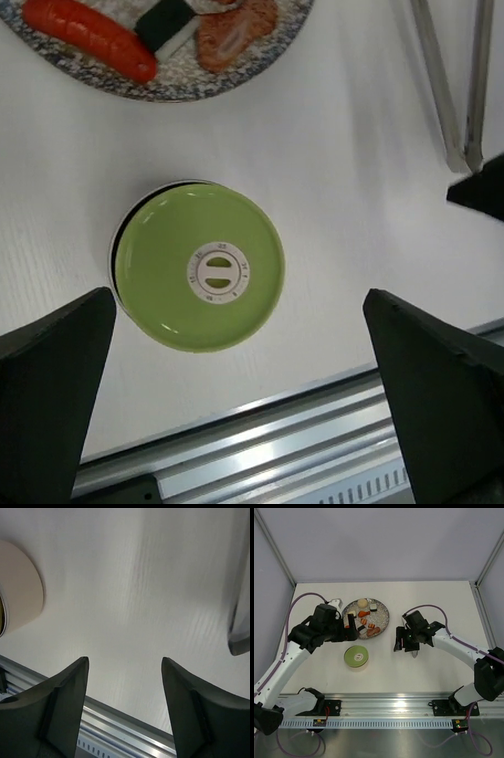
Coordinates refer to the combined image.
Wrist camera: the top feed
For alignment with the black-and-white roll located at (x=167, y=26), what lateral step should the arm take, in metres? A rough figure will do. left: 0.05 metres
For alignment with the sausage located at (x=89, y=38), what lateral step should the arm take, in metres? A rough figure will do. left: 0.11 metres
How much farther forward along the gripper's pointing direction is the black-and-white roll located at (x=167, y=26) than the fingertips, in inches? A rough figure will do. approx. 9 inches
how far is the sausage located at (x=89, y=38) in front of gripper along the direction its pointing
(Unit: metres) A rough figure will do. approx. 0.21 metres
